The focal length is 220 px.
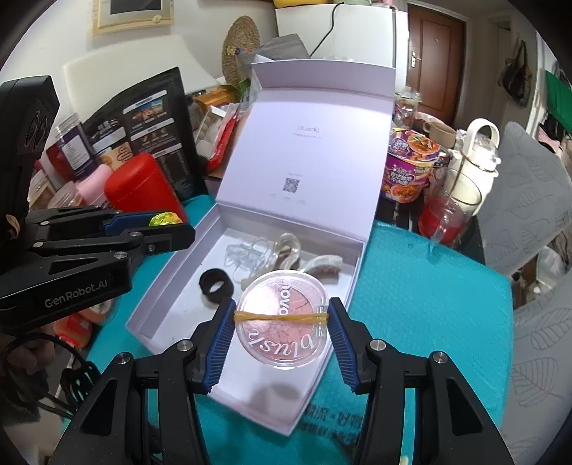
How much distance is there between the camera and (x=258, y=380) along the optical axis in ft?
0.695

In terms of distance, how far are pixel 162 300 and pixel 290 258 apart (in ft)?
0.592

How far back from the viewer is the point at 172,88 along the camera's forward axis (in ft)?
0.847

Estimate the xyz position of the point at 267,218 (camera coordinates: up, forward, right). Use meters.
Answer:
(0.034, 0.290, -0.018)

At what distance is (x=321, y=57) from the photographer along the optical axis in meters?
0.442

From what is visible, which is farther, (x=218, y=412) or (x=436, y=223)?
(x=436, y=223)

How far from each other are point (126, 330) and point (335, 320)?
0.325m

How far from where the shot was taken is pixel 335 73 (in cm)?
24.1

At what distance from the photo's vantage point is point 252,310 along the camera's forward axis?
11.1 centimetres

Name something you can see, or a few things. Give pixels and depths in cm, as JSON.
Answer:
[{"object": "blush compact", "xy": [281, 319], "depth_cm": 10.8}]

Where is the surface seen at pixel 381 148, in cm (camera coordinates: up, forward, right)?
(12.3, 24.2, 12.8)

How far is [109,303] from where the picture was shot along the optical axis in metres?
0.264

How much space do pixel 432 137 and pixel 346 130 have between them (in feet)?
1.440

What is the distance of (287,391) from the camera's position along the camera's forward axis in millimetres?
201

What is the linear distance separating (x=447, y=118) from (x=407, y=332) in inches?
154.75

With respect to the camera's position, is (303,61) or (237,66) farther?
(237,66)

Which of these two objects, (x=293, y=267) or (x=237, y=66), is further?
(x=237, y=66)

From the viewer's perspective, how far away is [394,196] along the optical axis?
0.362m
